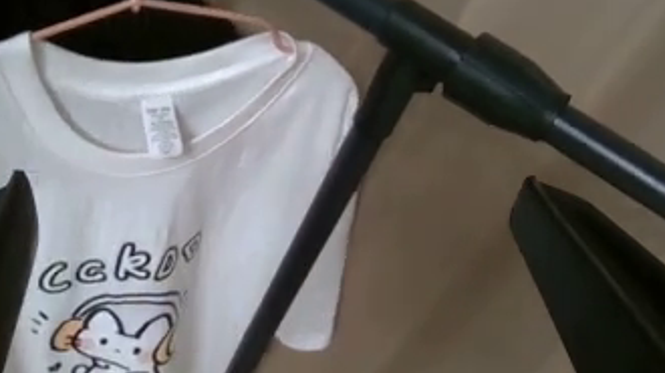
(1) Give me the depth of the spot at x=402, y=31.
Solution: 31.6 cm
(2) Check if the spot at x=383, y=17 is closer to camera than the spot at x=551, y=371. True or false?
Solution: true
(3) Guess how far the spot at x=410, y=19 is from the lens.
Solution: 31.5 cm
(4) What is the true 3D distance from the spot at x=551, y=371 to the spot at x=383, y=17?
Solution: 48.9 cm
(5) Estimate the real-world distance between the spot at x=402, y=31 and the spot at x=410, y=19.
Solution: 0.6 cm
